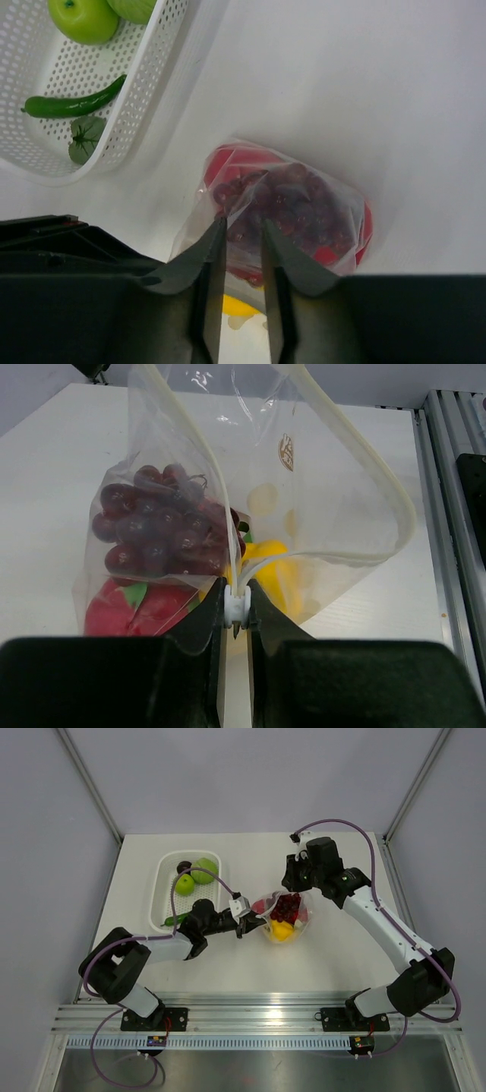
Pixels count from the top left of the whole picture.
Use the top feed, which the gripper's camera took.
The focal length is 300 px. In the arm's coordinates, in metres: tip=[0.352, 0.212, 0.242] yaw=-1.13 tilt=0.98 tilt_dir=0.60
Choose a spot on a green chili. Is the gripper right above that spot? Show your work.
Green chili: pixel (72, 102)
Going straight down, the gripper lands at: (266, 219)
Error right in the picture ≈ -0.295 m
Error up in the picture ≈ 0.161 m
Picture right, in the arm's axes = (cos(yaw), sin(yaw)) = (cos(-1.13), sin(-1.13)) = (0.427, -0.904)
Picture up, in the arm's axes = (-sin(yaw), cos(yaw)) = (0.904, 0.427)
Move = error right × picture right + error up × picture up = -0.295 × (0.427, -0.904) + 0.161 × (0.904, 0.427) = (0.020, 0.335) m
Target = tip + move = (0.352, 0.212) + (0.020, 0.335) = (0.372, 0.547) m
Distance to move = √(0.020² + 0.335²) = 0.336 m
Lined up (within 0.02 m)? 0.336 ≥ 0.02, so no
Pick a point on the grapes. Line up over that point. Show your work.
Grapes: pixel (298, 207)
Going straight down, the gripper lands at: (266, 219)
Error right in the picture ≈ 0.023 m
Error up in the picture ≈ 0.009 m
Picture right, in the arm's axes = (cos(yaw), sin(yaw)) = (cos(-1.13), sin(-1.13)) = (0.427, -0.904)
Picture up, in the arm's axes = (-sin(yaw), cos(yaw)) = (0.904, 0.427)
Move = error right × picture right + error up × picture up = 0.023 × (0.427, -0.904) + 0.009 × (0.904, 0.427) = (0.018, -0.017) m
Target = tip + move = (0.352, 0.212) + (0.018, -0.017) = (0.370, 0.195) m
Distance to move = √(0.018² + (-0.017)²) = 0.025 m
Already lined up (within 0.02 m)? 0.025 ≥ 0.02, so no
